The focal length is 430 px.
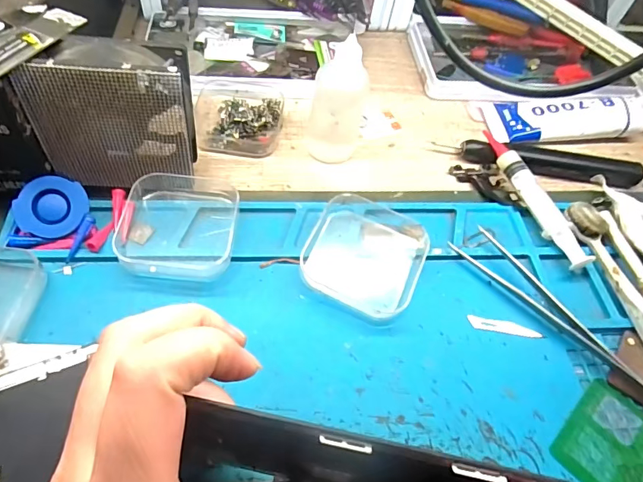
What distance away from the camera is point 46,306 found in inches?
8.40

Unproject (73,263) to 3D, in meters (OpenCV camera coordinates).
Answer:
(-0.138, 0.013, 0.229)

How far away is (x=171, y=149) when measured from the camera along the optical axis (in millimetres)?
240

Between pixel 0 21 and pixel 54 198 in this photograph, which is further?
pixel 54 198

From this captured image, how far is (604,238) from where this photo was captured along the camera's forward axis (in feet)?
0.91

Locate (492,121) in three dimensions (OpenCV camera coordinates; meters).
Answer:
(0.132, -0.093, 0.344)

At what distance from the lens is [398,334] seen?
0.763 feet

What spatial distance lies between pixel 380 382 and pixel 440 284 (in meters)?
0.07

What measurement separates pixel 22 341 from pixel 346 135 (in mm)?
219

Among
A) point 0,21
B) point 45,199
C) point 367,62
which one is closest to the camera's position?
point 0,21

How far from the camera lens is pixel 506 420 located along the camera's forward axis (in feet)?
0.71

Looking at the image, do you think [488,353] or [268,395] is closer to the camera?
[268,395]

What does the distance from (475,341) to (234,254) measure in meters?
0.14

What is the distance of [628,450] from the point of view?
215mm

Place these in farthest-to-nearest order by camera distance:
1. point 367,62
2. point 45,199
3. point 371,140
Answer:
point 367,62
point 371,140
point 45,199

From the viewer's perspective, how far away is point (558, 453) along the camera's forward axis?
0.21 metres

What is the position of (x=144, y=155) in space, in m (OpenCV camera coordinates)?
(-0.103, -0.049, 0.242)

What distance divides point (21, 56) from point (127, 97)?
1.87 inches

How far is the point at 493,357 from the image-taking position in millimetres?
234

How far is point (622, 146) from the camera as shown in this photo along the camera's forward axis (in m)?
0.35

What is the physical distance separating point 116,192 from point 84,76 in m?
0.07

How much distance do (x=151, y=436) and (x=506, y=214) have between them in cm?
25.0

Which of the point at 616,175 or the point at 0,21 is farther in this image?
the point at 616,175
